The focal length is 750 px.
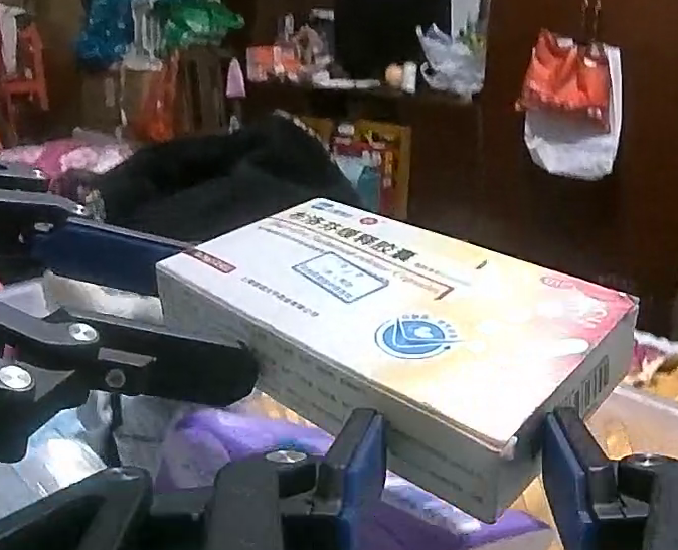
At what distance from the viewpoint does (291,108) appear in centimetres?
310.0

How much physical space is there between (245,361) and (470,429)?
2.74 inches

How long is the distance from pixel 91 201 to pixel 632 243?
167.5 centimetres

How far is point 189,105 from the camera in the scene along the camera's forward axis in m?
3.045

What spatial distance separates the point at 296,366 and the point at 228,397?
0.024 m

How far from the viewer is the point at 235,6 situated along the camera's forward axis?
316.9 centimetres

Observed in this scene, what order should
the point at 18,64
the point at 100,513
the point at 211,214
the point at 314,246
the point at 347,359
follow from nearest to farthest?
the point at 100,513
the point at 347,359
the point at 314,246
the point at 211,214
the point at 18,64

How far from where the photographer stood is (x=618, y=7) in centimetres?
213.2

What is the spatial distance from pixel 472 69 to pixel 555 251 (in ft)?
2.418

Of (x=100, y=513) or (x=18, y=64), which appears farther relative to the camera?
(x=18, y=64)

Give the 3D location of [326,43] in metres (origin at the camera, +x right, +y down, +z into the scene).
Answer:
(-0.072, -0.992, 3.138)

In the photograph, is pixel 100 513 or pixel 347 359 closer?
pixel 100 513

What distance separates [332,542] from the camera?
0.100 m

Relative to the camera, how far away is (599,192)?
2318 millimetres

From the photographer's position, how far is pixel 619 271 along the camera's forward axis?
2.329m

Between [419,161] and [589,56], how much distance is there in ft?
2.577

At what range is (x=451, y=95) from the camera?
263.6cm

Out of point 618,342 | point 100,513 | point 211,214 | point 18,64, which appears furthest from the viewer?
point 18,64

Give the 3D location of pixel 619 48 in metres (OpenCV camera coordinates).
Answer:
(0.865, -0.714, 2.163)

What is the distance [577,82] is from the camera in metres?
2.204

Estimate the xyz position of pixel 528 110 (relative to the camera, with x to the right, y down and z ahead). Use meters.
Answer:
(0.611, -0.540, 2.355)

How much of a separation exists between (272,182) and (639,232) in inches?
53.41

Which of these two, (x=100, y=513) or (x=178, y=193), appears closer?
(x=100, y=513)
